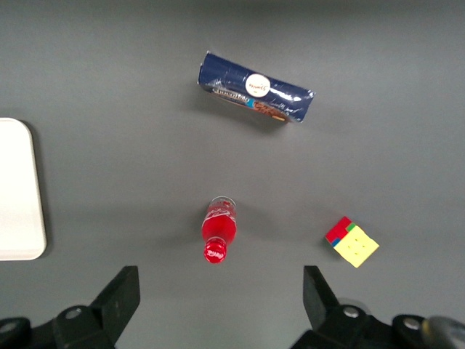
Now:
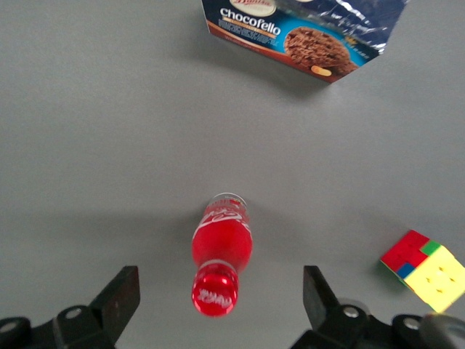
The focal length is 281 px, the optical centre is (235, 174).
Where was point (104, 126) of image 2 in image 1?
[138, 155]
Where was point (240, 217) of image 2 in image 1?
[228, 213]
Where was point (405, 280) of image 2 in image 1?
[334, 247]
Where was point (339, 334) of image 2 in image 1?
on the gripper
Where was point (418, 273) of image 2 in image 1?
[342, 243]
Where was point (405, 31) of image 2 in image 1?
[334, 87]
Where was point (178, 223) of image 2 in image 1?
[190, 217]
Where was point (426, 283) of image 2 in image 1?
[347, 249]
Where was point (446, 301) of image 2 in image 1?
[360, 259]
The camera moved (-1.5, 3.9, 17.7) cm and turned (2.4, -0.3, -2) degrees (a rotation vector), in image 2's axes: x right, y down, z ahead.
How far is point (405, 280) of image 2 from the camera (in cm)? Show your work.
In image 1: (334, 247)
Lens distortion: small
Corrected for the turn = (334, 247) rotated by (-2.4, 0.3, 2) degrees = (334, 263)
Parallax in x = 334 - 405 = -71 px
Pixels from centre = 334 - 235 = 99 px
Depth = (focal length · move right - pixels from centre · move ahead) / parallax = (281 · (-1.5) - 99 · 17.7) / (-71) = (-421.5 - 1752.3) / (-71) = -2173.8 / (-71) = 30.6 cm
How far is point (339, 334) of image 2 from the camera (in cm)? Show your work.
In image 1: it moves with the camera, so can't triangulate
Depth ≈ 8.4 cm
